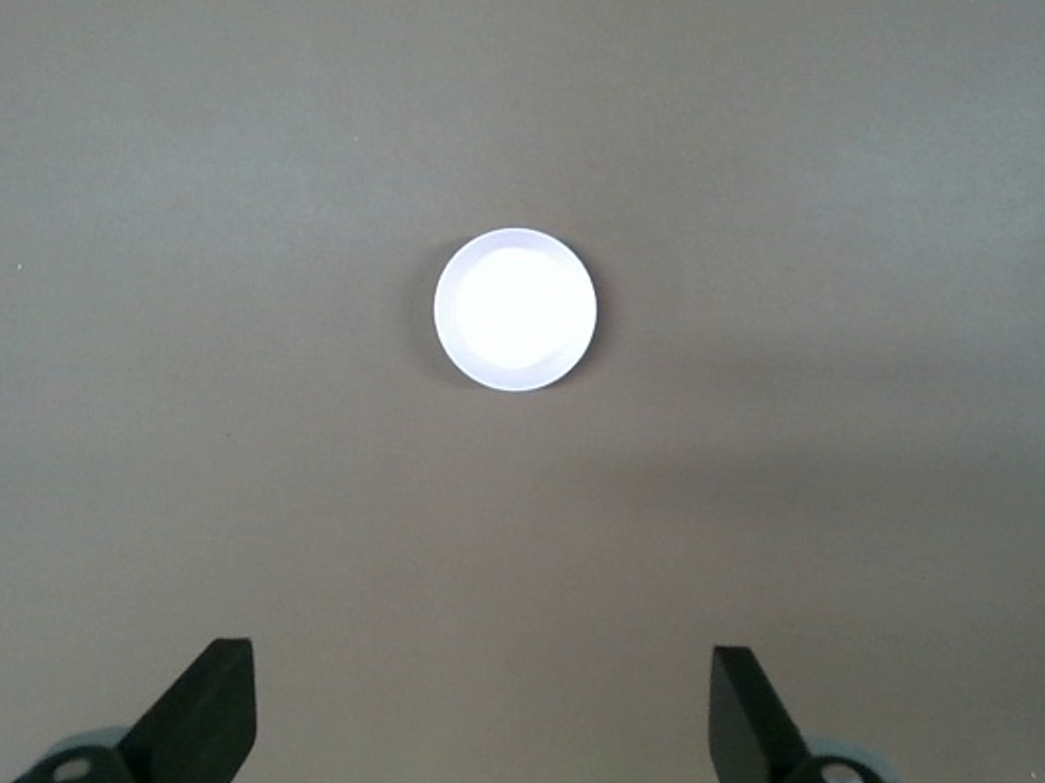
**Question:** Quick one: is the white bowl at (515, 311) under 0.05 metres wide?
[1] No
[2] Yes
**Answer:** 1

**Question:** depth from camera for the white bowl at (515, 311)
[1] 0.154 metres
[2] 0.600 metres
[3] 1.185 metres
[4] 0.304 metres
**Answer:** 2

